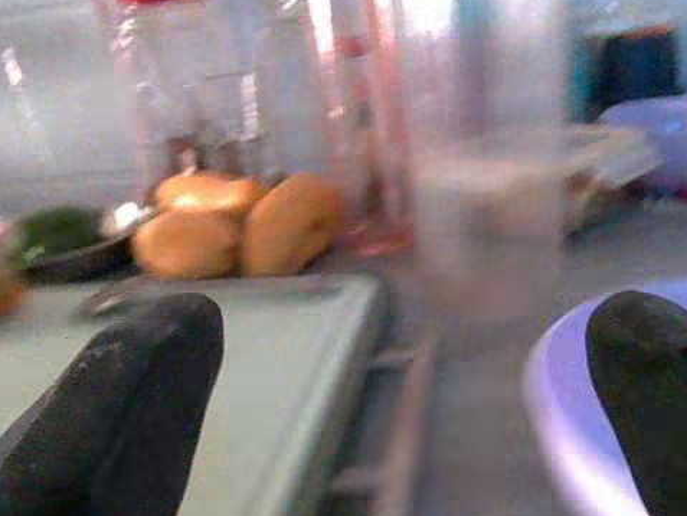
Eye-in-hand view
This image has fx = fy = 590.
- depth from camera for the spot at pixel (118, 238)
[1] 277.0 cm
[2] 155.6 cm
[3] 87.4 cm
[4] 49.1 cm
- [4]
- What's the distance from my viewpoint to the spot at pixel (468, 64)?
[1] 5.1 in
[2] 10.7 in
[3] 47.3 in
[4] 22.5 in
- [2]
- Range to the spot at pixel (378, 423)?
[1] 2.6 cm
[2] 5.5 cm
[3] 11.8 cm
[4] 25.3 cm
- [4]
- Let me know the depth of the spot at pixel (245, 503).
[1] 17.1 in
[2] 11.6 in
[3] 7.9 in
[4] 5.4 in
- [3]
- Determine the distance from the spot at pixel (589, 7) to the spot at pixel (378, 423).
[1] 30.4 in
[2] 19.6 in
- [2]
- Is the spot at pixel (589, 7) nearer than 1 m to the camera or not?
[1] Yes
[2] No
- [1]
